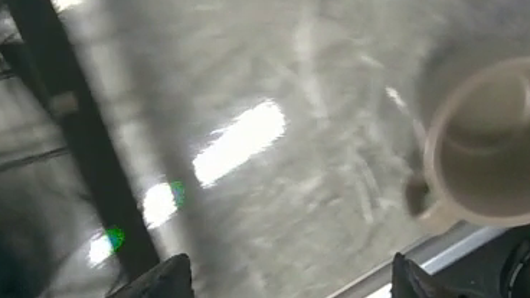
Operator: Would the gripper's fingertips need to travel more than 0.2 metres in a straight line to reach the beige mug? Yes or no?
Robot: No
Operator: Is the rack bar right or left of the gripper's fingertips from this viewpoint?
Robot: Left
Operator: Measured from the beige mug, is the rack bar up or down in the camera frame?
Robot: Up
